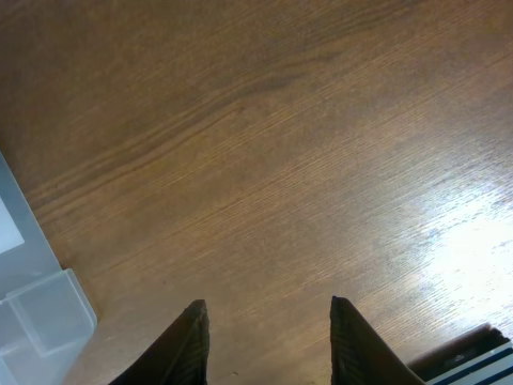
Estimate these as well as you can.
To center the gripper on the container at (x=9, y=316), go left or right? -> Left
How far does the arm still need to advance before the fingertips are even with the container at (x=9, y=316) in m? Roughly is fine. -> Around 0.19 m
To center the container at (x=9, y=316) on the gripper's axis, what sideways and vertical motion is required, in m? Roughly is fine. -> Left 0.26 m / down 0.19 m
